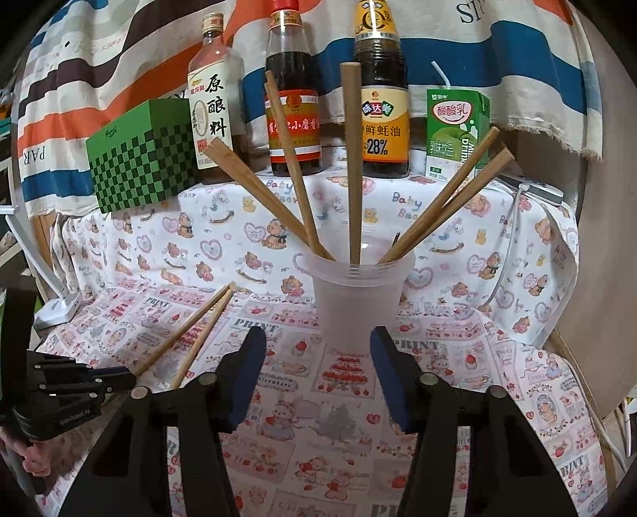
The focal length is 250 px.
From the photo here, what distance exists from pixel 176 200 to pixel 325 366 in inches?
10.50

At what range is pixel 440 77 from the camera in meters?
0.198

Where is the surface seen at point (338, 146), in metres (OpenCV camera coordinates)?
(0.028, -0.173, 0.317)

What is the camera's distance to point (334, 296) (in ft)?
0.621

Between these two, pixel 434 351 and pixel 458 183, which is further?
pixel 434 351

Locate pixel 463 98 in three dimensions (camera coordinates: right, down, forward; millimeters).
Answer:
(145, -170, 168)

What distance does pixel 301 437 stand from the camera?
0.152 metres

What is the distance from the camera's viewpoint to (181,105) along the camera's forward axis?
0.756 ft

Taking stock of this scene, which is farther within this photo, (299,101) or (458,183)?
(299,101)

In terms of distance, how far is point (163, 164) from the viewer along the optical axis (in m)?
0.231

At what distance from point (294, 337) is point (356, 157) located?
0.649 feet

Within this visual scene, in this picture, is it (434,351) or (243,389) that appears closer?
(243,389)

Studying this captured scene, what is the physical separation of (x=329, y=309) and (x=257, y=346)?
11.1 cm

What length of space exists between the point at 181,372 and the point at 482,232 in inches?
13.91

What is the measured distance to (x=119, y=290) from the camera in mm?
333

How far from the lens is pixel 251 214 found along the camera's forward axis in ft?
0.864

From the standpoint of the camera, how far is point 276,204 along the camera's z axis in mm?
177

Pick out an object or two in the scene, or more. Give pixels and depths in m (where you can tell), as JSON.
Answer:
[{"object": "white cable", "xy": [509, 250]}, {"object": "cup", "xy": [358, 294], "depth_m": 0.180}, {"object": "green milk carton", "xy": [458, 131], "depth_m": 0.192}, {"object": "green checkered box", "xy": [139, 159], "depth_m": 0.219}]
